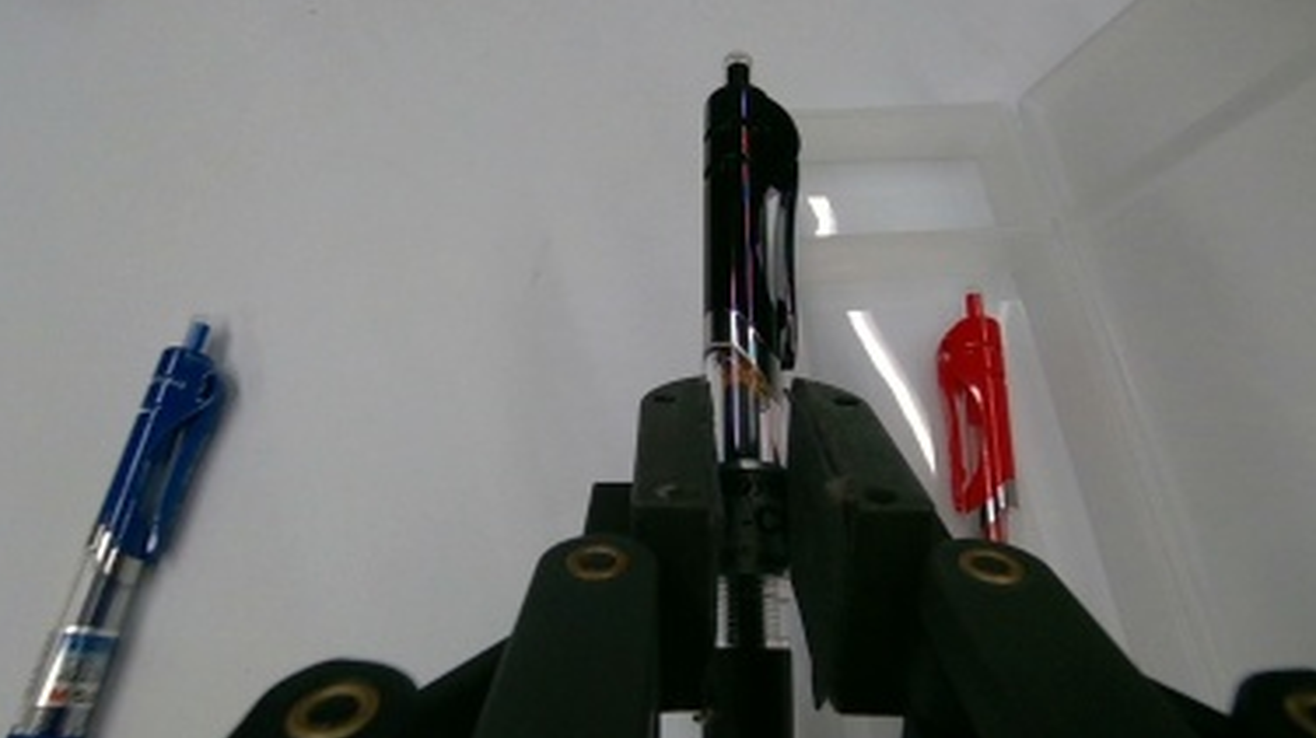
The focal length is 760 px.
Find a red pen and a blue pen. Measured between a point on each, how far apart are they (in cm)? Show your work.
Red pen: at (978, 414), depth ~ 18.3 cm
Blue pen: at (124, 505), depth ~ 16.9 cm
Difference in the image plane ~ 19.7 cm
Depth difference = 18.3 - 16.9 = 1.4 cm
Total distance = sqrt(difference in the image plane**2 + depth difference**2) = sqrt(19.7**2 + 1.4**2) = 19.7 cm
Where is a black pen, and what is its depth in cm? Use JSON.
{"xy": [747, 229], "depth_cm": 10.2}
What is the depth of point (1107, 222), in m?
0.189
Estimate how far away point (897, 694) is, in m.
0.073
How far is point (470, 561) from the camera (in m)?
0.175
